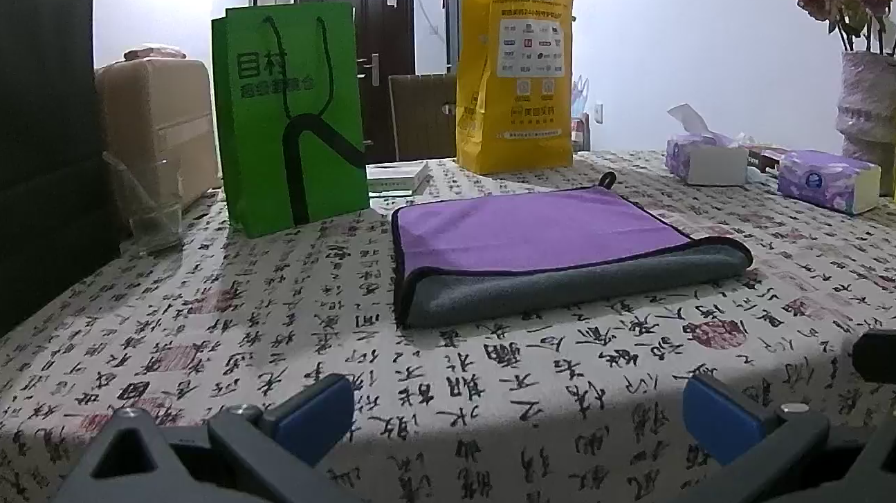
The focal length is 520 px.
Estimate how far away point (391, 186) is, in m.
0.721
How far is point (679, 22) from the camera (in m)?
1.482
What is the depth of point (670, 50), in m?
1.581
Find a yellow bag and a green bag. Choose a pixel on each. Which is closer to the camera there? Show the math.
Yellow bag: pixel (516, 29), depth ≈ 74.7 cm
Green bag: pixel (286, 63), depth ≈ 52.8 cm
Depths: 52.8 < 74.7
Closer to the camera: green bag
